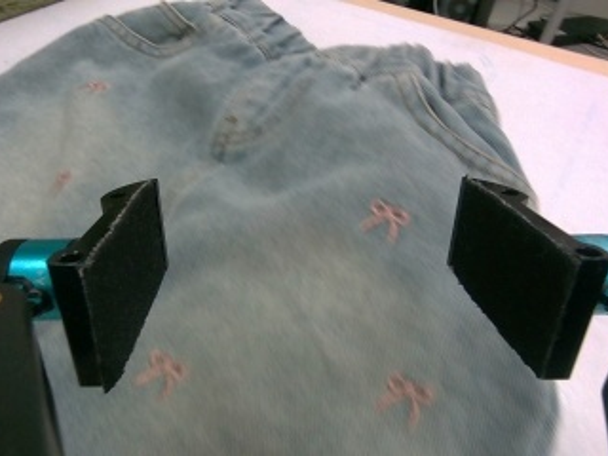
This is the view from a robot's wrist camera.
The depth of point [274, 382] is 14.7 cm.
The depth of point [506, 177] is 18.5 cm.
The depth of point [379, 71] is 22.5 cm.
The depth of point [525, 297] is 8.8 cm.
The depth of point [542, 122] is 29.1 cm.
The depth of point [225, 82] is 22.8 cm.
